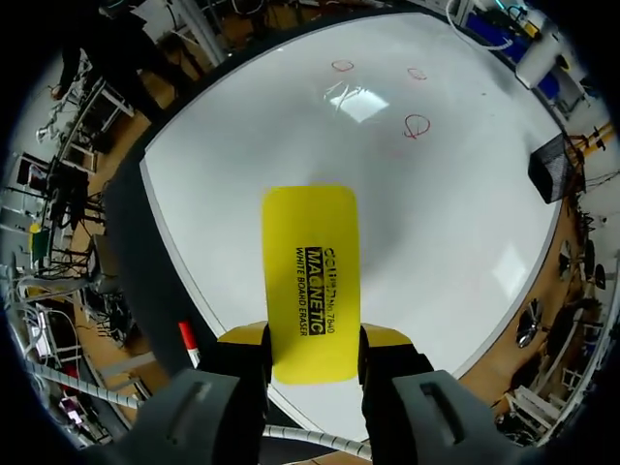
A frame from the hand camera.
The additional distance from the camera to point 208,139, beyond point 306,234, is 145mm.
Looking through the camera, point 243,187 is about 219mm away.
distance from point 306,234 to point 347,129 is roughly 180mm
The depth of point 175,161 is 242mm.
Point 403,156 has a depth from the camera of 202mm.
